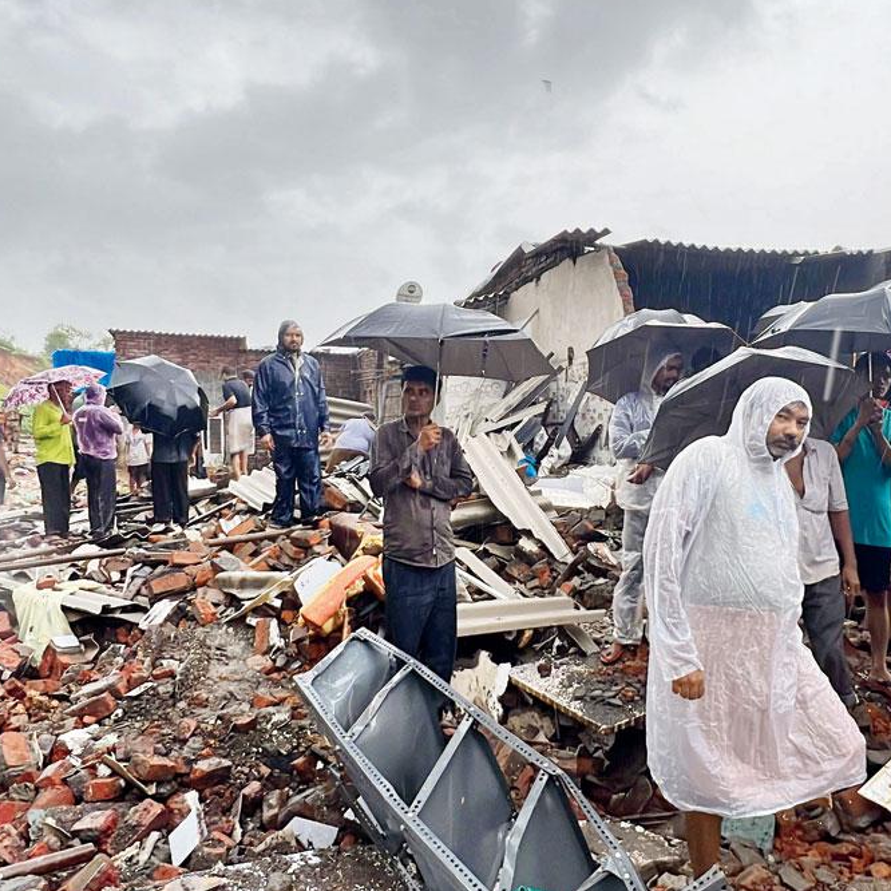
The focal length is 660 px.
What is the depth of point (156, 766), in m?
3.420
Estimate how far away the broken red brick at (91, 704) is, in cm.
403.9
